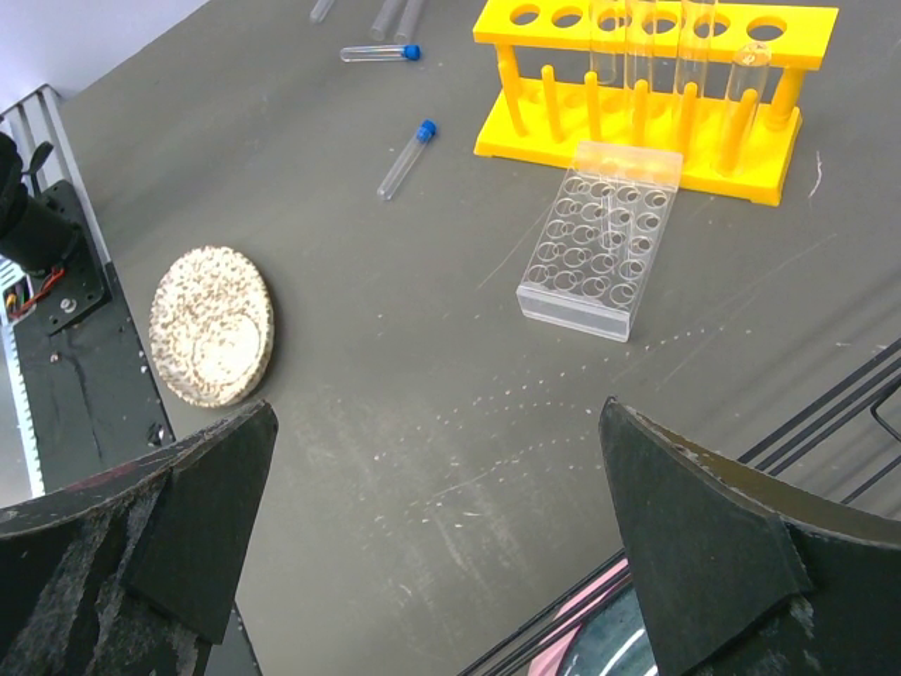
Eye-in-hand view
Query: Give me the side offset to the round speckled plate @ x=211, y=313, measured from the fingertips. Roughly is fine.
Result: Left: 20 cm
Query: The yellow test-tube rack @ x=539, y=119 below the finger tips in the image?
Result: No
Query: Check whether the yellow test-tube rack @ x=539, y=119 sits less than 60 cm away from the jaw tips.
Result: Yes
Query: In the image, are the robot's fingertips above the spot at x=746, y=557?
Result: Yes
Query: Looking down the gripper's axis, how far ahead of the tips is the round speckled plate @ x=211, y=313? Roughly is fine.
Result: About 25 cm
